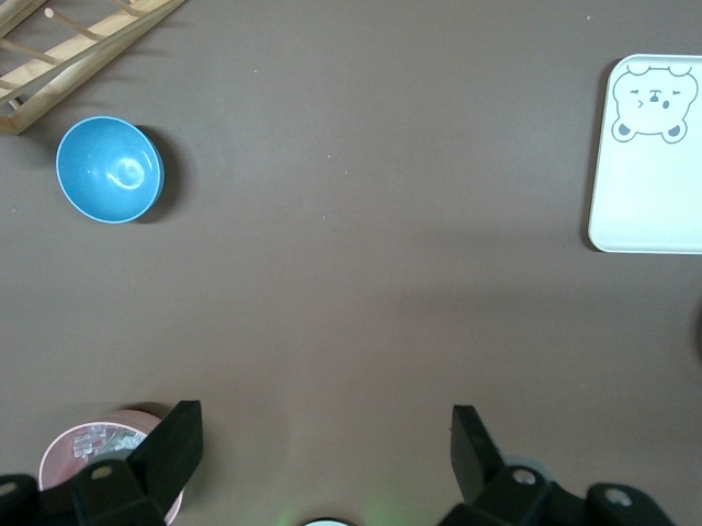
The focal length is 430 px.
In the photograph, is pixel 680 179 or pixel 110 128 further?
pixel 680 179

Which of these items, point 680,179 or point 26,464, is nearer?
point 680,179

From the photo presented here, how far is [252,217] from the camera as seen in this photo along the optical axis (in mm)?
609

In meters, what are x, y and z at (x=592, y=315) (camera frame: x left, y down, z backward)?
(-0.361, 0.072, -0.639)

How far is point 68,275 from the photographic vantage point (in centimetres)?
62.4

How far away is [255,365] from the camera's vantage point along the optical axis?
2.138ft

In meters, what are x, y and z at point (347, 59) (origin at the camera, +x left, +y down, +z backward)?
(0.010, -0.280, -0.569)

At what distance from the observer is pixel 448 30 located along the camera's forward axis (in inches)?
22.14

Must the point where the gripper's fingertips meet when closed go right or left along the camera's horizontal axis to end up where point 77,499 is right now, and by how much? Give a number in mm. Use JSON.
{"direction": "left", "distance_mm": 52}

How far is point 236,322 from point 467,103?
0.457m

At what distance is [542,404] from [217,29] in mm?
725

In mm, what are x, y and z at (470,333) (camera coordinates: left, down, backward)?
(-175, 100, -644)

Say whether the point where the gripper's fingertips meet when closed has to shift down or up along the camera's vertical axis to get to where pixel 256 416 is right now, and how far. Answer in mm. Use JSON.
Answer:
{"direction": "down", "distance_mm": 173}

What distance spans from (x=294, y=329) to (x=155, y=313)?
0.210 m

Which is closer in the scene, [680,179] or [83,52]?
[83,52]

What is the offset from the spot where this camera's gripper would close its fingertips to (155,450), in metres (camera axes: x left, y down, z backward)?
(0.045, -0.011, 0.046)

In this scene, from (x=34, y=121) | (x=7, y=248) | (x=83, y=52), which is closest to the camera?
(x=83, y=52)

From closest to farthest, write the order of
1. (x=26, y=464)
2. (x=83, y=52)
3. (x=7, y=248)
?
(x=83, y=52), (x=7, y=248), (x=26, y=464)

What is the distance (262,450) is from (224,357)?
16.8 cm

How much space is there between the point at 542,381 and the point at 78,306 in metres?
0.718

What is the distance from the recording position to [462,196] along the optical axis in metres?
0.605

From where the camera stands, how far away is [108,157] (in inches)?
22.60

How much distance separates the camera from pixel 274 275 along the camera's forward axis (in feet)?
2.051

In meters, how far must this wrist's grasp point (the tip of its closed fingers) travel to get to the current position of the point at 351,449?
0.564

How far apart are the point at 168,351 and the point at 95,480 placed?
59.3 cm

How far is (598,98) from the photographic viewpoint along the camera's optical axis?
580 mm

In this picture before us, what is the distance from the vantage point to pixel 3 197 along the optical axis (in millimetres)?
602
